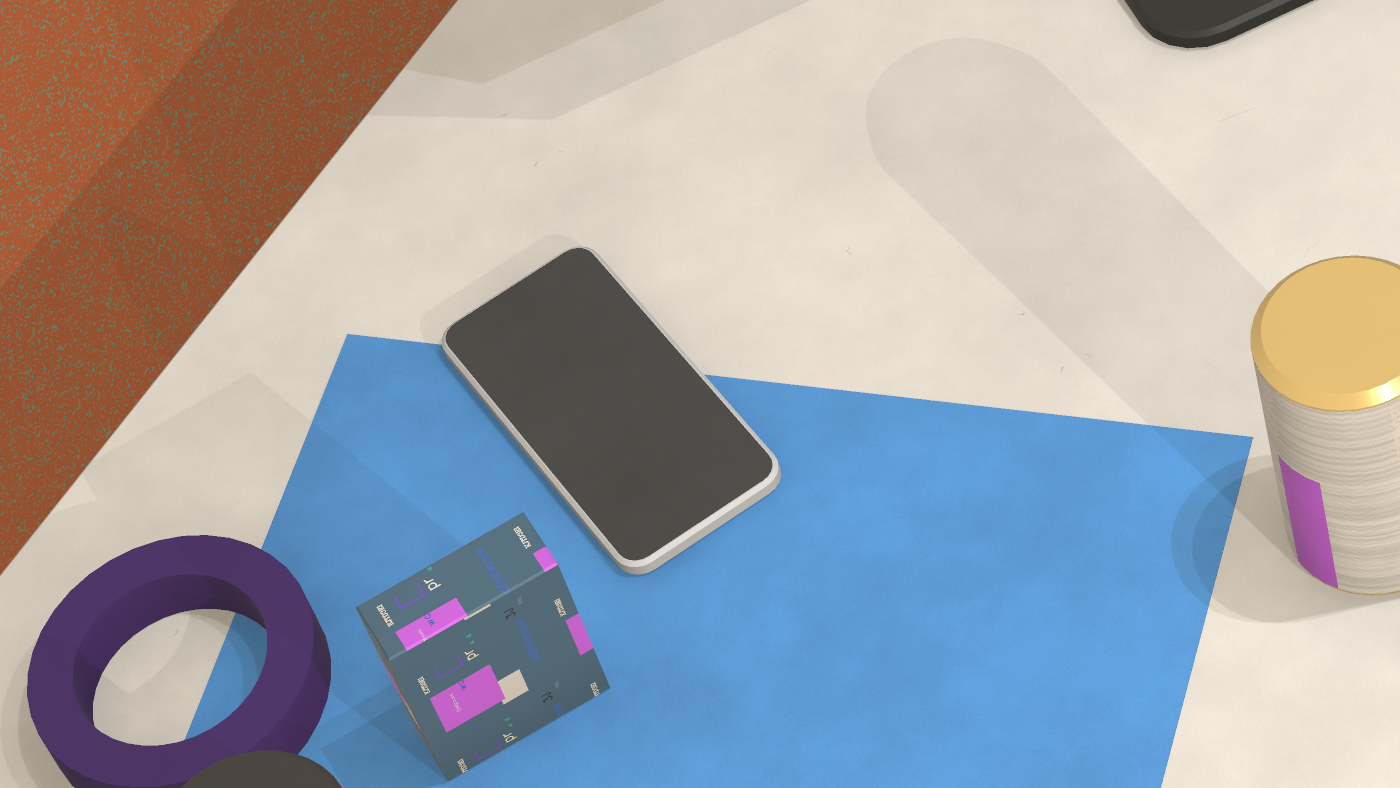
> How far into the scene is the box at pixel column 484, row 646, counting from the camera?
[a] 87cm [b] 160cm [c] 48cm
b
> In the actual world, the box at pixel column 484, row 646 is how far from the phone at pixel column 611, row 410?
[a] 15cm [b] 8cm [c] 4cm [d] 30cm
a
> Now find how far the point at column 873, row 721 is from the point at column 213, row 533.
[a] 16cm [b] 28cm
b
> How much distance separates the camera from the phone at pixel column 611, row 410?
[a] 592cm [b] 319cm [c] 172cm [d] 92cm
c
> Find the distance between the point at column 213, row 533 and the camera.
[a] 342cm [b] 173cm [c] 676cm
b
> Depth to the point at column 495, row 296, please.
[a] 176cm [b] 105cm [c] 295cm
a
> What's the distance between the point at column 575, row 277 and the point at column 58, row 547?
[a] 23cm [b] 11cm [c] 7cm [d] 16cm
a
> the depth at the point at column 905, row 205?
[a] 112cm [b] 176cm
b
